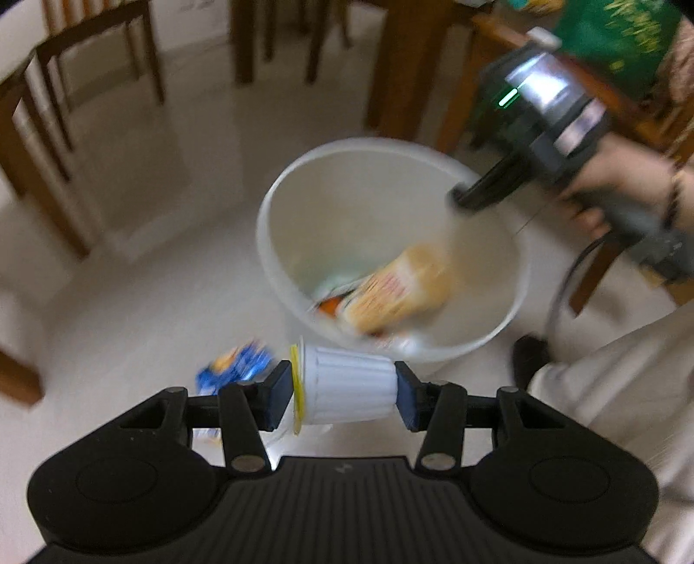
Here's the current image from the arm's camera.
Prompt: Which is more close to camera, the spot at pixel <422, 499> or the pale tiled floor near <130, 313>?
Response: Pretty sure it's the spot at pixel <422, 499>.

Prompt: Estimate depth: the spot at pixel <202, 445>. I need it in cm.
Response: Maybe 36.9 cm.

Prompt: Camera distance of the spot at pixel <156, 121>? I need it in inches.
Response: Estimated at 28.7 in.

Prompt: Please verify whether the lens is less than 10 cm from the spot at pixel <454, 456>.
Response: Yes

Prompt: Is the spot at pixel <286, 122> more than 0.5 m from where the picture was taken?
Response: Yes

